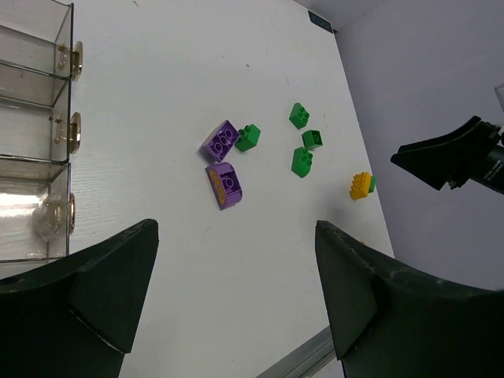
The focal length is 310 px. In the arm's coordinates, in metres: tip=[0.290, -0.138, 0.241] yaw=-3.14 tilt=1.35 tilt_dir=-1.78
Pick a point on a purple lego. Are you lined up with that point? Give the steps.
Purple lego: pixel (221, 173)
Where the gripper would land, going straight down: (85, 270)
Gap right in the image ≈ 0.140 m
Gap up in the image ≈ 0.141 m
Image right, in the arm's axes = (cos(yaw), sin(yaw)) = (cos(-3.14), sin(-3.14)) = (-1.000, -0.002)
Image up, in the arm's axes = (-sin(yaw), cos(yaw)) = (0.002, -1.000)
Move = gap right × image right + gap up × image up = 0.140 × (-1.000, -0.002) + 0.141 × (0.002, -1.000) = (-0.140, -0.141) m
Target = tip + move = (0.290, -0.138) + (-0.140, -0.141) = (0.150, -0.279) m
Length of the move = √((-0.140)² + (-0.141)²) = 0.199 m
Lined up (within 0.02 m)? 0.199 ≥ 0.02, so no
